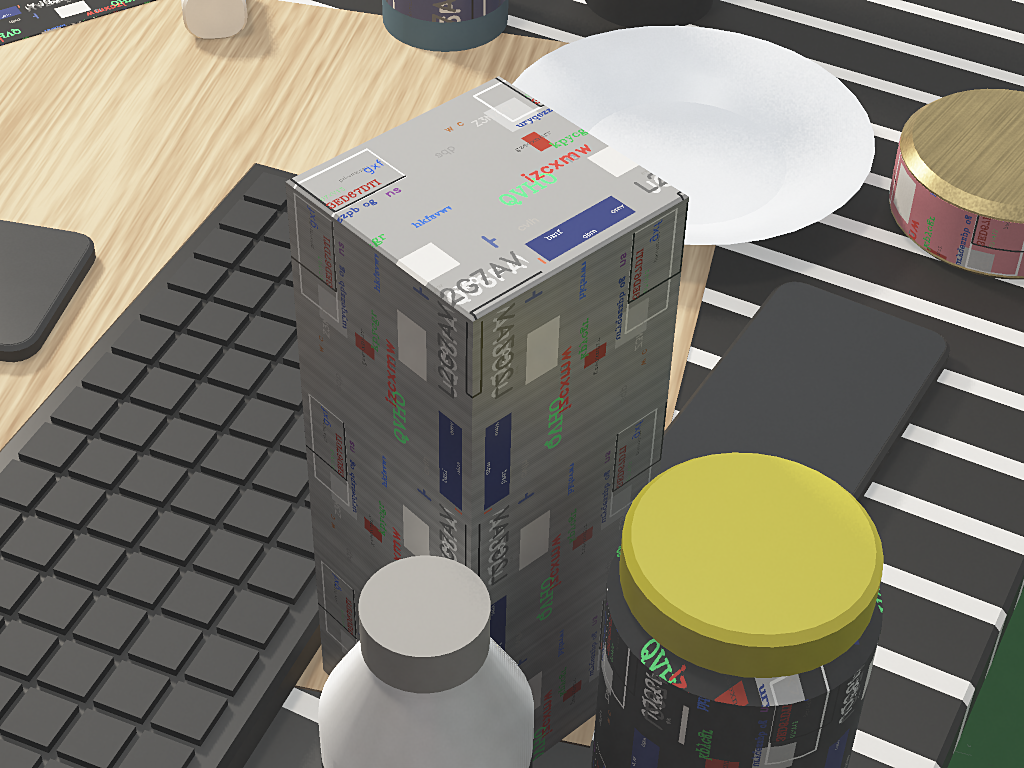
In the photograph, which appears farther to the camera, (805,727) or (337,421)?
(337,421)

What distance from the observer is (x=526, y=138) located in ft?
1.486

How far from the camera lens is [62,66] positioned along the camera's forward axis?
2.631ft

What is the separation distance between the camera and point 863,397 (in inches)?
25.50

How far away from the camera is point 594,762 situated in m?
0.489

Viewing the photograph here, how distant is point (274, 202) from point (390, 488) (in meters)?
0.261

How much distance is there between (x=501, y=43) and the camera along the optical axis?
2.698 feet

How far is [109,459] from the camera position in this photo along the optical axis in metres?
0.606

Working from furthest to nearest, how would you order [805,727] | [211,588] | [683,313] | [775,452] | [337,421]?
[683,313] > [775,452] > [211,588] > [337,421] > [805,727]

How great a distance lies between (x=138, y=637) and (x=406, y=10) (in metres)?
0.353

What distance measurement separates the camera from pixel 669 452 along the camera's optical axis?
626 mm

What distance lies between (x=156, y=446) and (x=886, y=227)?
30.3cm

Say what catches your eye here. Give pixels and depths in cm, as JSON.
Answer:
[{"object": "box", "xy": [485, 370], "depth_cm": 41.7}]

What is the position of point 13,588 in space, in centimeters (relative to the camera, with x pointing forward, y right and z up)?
(56.5, -15.1, -6.2)

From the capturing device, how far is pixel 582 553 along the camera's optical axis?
0.495 m

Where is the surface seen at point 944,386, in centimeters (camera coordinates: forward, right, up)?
(66.6, 15.5, -0.1)

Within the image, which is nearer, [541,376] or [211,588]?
[541,376]

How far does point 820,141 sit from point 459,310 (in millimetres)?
382
